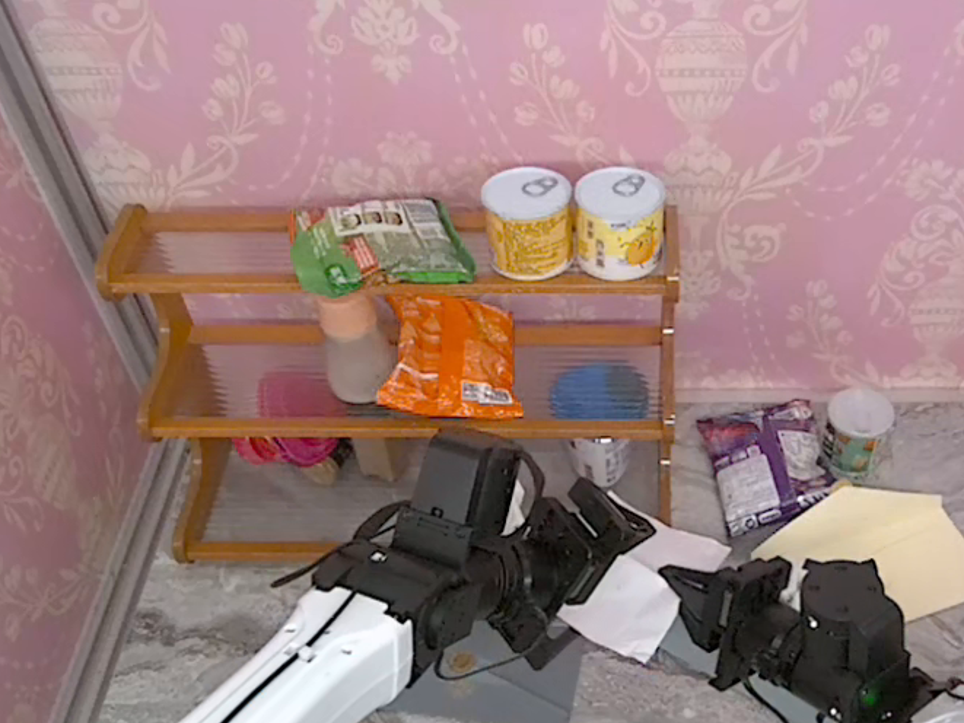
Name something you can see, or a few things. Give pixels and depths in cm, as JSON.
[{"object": "purple snack bag", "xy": [769, 462], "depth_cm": 111.7}, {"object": "blue lid cup", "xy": [592, 392], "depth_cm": 108.0}, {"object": "pink item on shelf", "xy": [285, 392], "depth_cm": 104.9}, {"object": "green instant noodle cup", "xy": [858, 420], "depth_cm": 111.6}, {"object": "beige bottle on shelf", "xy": [356, 353], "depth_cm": 97.8}, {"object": "green snack bag", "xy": [347, 248], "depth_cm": 88.4}]
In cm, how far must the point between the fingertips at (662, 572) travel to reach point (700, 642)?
8.4
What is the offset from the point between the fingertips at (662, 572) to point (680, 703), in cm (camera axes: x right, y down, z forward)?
1.8, 12.5, 8.4
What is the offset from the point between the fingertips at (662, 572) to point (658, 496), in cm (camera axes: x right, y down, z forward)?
0.1, -6.4, 20.5
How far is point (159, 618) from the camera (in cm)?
105.1
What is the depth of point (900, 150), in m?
1.020
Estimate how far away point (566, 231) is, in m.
0.897
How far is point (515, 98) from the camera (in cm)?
97.7
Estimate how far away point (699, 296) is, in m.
1.153
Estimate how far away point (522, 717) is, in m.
0.974
